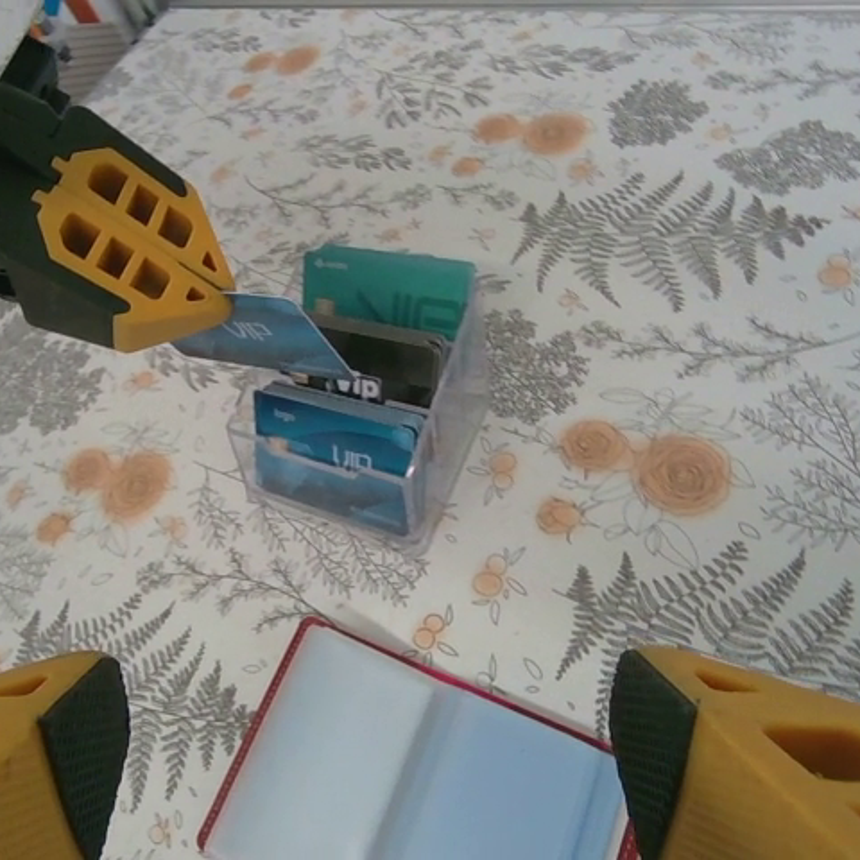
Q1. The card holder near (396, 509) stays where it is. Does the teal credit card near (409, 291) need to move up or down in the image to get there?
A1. Down

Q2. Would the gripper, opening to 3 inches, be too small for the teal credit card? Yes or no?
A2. No

